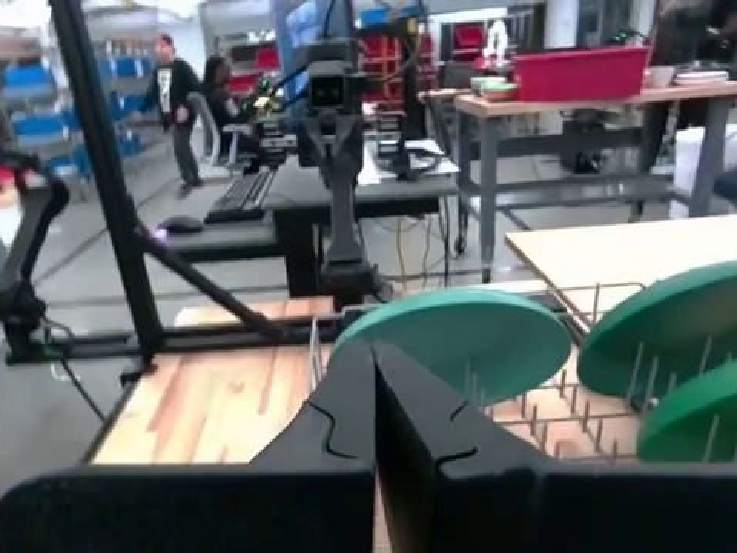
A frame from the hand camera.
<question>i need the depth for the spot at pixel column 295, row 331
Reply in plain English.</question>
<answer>The range from the camera to the spot at pixel column 295, row 331 is 92 centimetres.</answer>
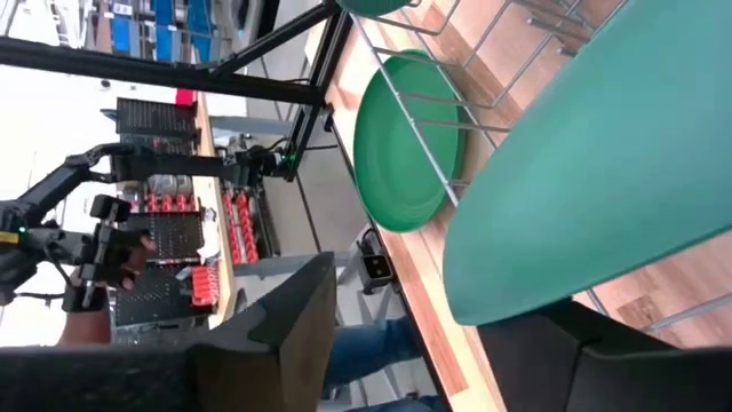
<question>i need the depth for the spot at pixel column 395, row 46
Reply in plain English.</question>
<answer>The range from the camera to the spot at pixel column 395, row 46 is 60 centimetres.</answer>
